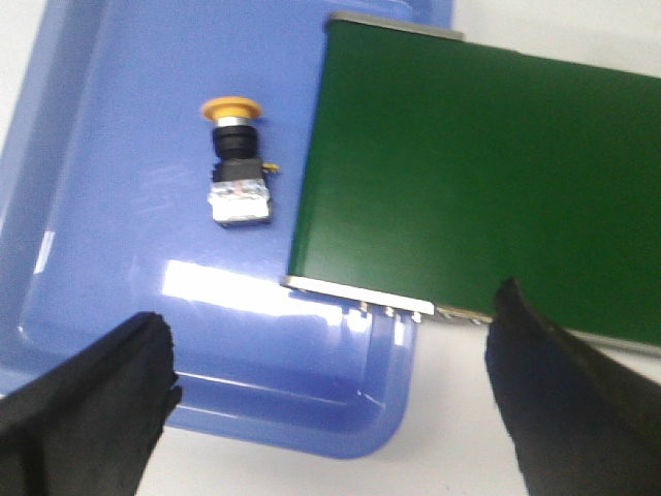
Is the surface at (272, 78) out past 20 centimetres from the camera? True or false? True.
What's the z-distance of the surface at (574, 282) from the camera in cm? 26.8
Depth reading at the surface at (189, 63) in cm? 35.5
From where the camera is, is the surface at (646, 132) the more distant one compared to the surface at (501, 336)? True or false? True.
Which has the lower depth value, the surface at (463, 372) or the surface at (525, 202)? surface at (525, 202)
